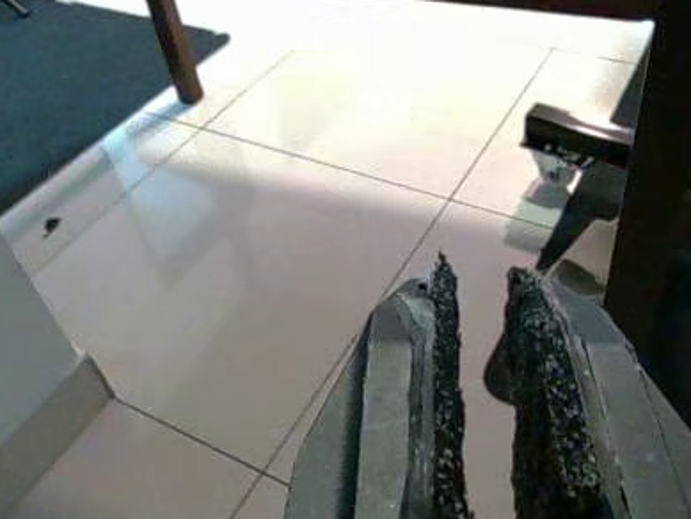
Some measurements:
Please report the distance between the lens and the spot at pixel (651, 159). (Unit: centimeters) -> 45.5 centimeters.
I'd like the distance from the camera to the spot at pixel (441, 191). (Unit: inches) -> 53.9 inches.
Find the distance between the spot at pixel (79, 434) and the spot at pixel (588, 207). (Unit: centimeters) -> 89.5 centimeters.
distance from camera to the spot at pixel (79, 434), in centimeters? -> 106.1 centimeters.
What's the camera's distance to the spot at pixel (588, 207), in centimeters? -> 125.0 centimeters.
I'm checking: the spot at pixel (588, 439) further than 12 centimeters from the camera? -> Nope.
